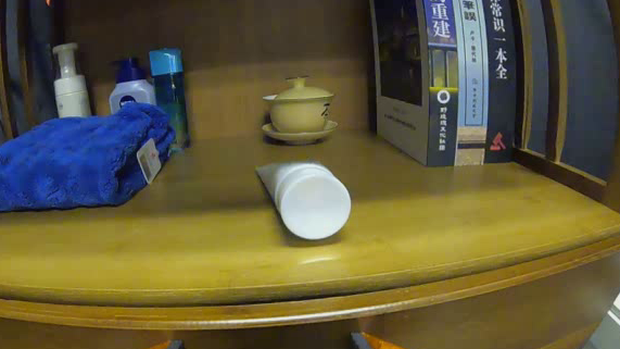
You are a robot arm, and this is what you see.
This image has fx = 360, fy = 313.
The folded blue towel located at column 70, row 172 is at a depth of 22.6cm.
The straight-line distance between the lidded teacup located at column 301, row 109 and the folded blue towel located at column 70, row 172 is 25.5cm.
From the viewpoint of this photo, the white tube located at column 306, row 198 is 18.1cm away.
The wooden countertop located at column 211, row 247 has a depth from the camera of 18.0cm.
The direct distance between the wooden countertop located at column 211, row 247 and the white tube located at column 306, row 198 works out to 5.9cm.
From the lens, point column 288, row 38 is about 46.3cm away.
